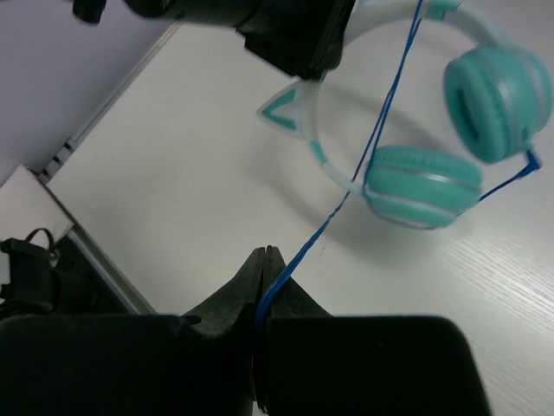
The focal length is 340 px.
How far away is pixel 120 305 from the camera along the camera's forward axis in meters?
0.44

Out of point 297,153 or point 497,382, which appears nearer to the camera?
point 497,382

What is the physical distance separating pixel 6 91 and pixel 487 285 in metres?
0.68

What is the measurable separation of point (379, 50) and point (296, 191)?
21.7 cm

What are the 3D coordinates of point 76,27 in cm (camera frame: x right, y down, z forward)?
(-31.2, -28.3, 52.2)

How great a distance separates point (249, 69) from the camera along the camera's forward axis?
0.50 m

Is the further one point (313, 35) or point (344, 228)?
point (344, 228)

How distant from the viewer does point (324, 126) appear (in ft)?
1.42

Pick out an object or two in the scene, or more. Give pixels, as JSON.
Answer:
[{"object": "thin blue cord", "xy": [377, 130]}]

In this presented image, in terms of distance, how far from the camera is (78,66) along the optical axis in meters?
0.56

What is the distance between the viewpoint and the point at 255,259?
12.5 cm

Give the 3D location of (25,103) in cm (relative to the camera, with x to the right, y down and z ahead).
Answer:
(-39.9, -16.8, 53.2)

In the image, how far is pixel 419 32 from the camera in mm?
432

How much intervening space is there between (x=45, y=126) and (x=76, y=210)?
0.18 metres

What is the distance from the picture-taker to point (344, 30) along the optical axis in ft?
0.88

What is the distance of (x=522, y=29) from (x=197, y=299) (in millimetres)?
497

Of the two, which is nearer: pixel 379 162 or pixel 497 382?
pixel 379 162

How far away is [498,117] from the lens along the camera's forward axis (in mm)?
248
